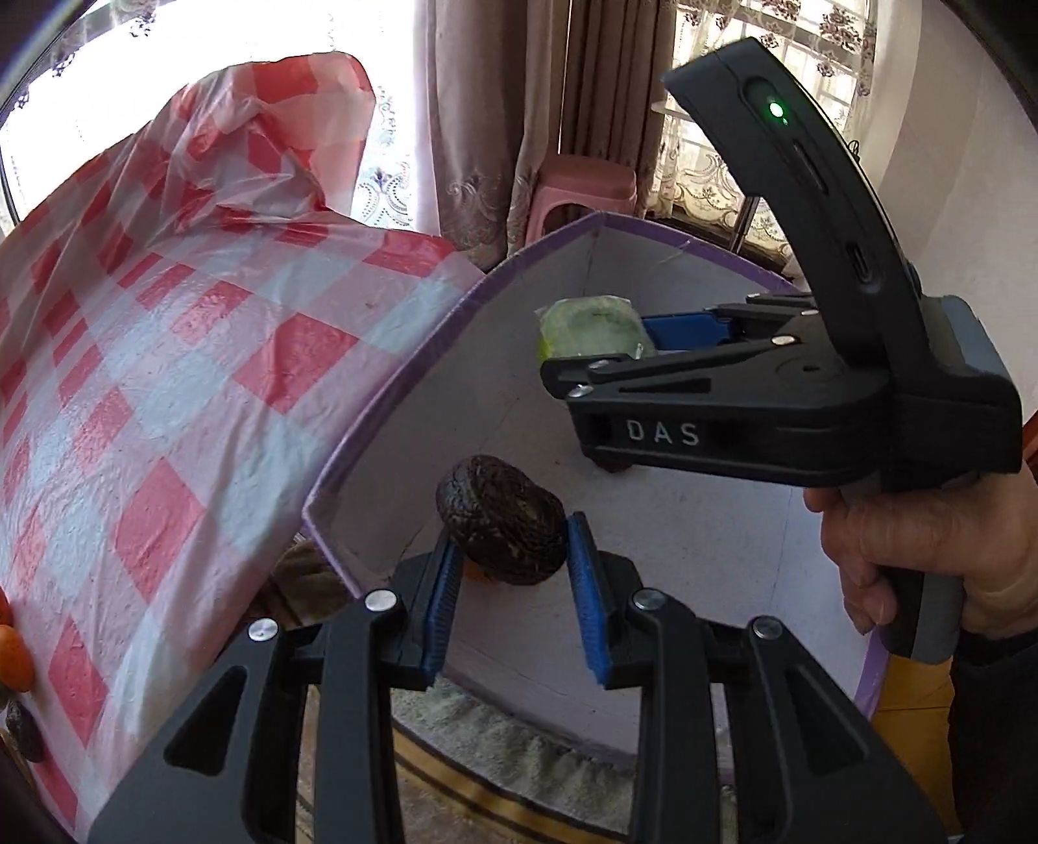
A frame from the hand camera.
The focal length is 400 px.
Distance to the camera of the box @ (403,397), compared with the wrinkled fruit @ (503,530): farther.
the on-screen vertical direction for getting the box @ (403,397) to the wrinkled fruit @ (503,530) is down
